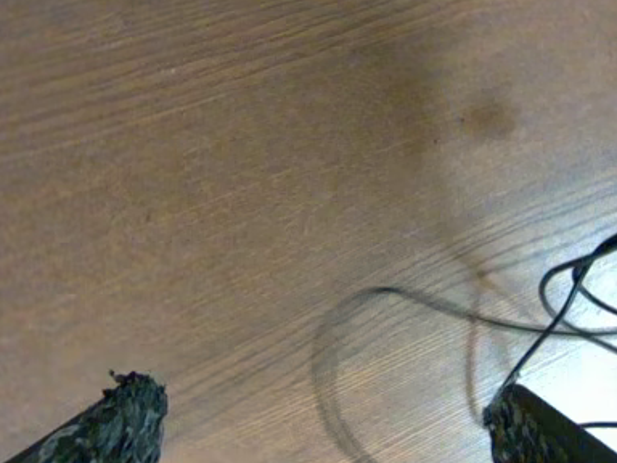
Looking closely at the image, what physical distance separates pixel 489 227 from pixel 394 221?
2.56 inches

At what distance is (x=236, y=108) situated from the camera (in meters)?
0.30

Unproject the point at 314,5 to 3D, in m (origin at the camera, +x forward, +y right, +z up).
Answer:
(0.308, 0.004, 0.134)

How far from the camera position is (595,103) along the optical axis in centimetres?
34.4

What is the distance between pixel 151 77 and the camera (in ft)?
0.96

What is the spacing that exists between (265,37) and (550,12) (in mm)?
193

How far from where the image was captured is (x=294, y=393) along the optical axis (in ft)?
1.01

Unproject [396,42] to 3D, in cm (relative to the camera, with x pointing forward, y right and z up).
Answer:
(31.8, 5.4, 11.7)

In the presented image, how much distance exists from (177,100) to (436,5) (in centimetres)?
17.1

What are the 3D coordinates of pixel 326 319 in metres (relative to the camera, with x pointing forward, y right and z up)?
(0.312, 0.011, -0.052)

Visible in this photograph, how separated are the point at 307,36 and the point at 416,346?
0.20 metres

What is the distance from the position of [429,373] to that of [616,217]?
17.1cm

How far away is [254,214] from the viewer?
303 mm

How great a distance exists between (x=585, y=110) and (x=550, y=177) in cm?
5.5

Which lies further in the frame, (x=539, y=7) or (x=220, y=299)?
(x=539, y=7)

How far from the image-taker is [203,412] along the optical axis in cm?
30.0

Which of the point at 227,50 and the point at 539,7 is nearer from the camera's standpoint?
the point at 227,50

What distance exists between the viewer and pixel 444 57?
323 mm

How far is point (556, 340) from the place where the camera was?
1.120 feet

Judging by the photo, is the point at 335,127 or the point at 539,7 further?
the point at 539,7

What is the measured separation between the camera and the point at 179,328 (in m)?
0.30
